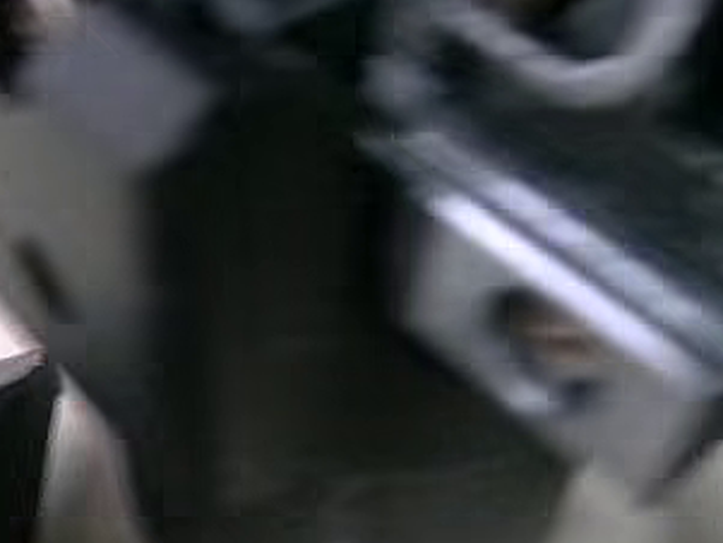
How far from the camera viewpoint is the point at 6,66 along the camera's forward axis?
0.197 feet

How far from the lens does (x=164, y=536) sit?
0.284 feet

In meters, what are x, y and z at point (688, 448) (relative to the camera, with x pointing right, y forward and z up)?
(0.019, 0.055, -0.010)

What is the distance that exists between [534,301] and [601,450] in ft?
0.035

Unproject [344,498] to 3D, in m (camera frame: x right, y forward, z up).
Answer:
(-0.001, 0.071, -0.017)

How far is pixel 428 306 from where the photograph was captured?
0.058m

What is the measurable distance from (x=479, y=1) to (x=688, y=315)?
2.2cm

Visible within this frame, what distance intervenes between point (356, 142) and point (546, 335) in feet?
0.052

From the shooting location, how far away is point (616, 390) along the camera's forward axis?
55 millimetres

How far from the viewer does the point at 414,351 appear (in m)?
0.062

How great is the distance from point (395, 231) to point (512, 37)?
0.013m

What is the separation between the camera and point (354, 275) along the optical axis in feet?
0.186

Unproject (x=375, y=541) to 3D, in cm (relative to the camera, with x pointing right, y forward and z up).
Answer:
(0.1, 7.5, -2.2)

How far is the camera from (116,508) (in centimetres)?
9.8

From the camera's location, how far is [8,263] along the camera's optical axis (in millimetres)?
67

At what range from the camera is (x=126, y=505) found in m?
0.098
